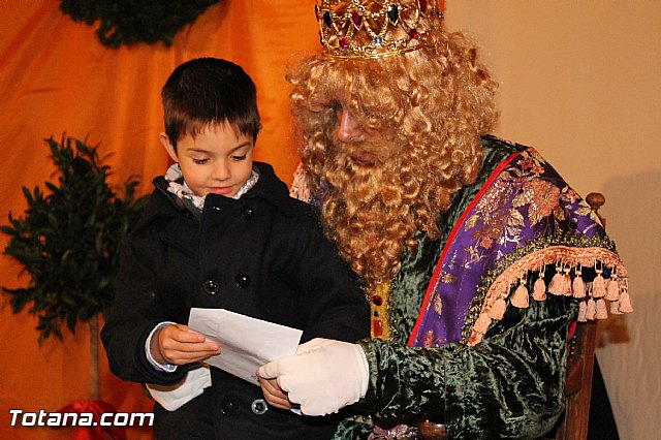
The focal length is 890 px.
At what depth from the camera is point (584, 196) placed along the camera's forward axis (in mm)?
3453

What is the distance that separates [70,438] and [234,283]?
2747mm

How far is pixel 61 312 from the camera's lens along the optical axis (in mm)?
4102

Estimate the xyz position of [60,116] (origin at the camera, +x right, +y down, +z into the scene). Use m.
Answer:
(-1.32, -0.51, 4.33)

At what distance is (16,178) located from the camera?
4.32m

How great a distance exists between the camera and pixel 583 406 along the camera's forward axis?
2.40 meters

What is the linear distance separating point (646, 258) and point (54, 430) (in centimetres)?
293

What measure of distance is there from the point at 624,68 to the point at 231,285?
1.94 meters

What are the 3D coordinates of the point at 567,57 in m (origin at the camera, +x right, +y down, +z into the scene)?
(0.93, -0.64, 3.46)

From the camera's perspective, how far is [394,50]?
209 cm

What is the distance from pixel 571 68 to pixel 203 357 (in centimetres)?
217

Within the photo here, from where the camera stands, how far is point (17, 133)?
4.30 meters

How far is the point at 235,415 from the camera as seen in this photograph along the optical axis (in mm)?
2072

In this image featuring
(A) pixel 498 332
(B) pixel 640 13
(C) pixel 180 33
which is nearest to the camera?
(A) pixel 498 332

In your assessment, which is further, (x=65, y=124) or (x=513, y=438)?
(x=65, y=124)

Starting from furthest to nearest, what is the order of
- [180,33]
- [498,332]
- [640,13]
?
1. [180,33]
2. [640,13]
3. [498,332]

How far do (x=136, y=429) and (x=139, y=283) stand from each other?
95.0 inches

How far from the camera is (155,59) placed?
4.25m

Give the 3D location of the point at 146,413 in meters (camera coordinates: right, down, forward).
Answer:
(-0.87, 0.91, 4.18)

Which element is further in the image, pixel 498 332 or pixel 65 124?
pixel 65 124

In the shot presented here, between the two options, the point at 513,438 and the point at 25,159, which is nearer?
the point at 513,438

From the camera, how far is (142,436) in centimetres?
437

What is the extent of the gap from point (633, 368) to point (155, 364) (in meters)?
1.98
